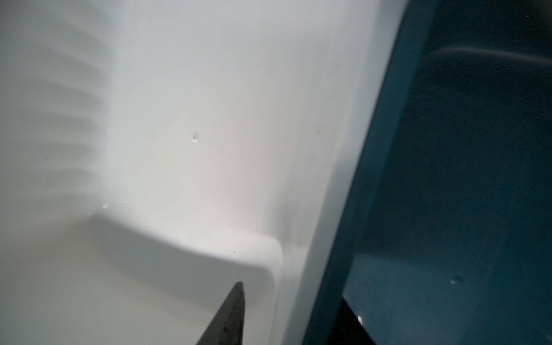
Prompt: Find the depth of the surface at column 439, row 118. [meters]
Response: ~0.10 m.

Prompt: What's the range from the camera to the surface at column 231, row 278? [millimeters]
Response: ~126 mm.

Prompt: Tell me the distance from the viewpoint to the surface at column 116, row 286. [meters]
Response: ~0.14 m.

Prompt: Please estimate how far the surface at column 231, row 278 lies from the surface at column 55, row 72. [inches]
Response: ~6 in.

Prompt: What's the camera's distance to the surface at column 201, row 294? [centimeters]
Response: ~13 cm.

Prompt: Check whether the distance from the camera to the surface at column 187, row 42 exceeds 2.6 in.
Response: Yes.

